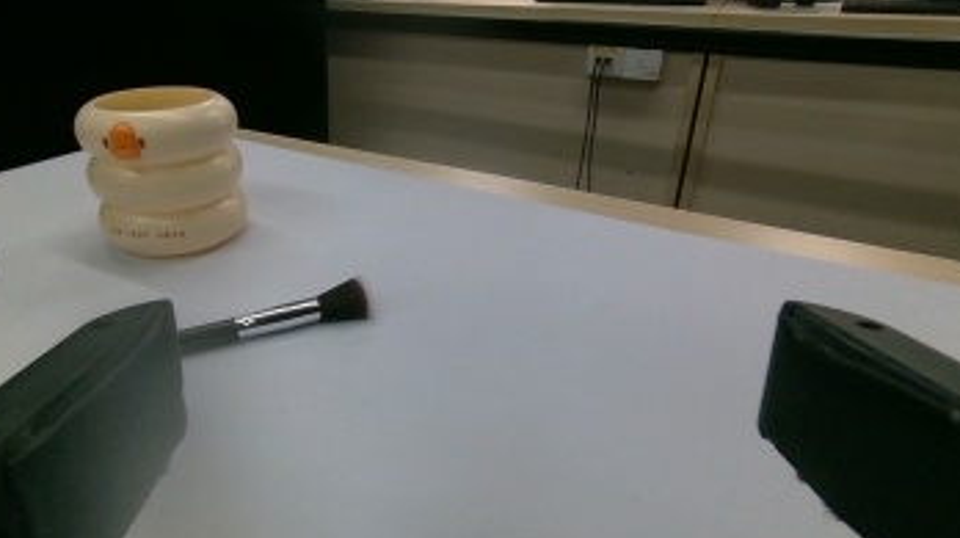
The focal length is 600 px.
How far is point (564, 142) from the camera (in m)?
1.574
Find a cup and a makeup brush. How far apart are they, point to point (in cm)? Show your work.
Cup: pixel (155, 131), depth ≈ 36.6 cm
Makeup brush: pixel (340, 302), depth ≈ 33.8 cm
Difference across the image ≈ 15.6 cm
Depth difference = 36.6 - 33.8 = 2.8 cm
Straight-line distance = √(difference across the image² + depth difference²) = √(15.6² + 2.8²) = 15.8 cm
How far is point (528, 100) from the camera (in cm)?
158.3
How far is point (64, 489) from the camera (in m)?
0.060
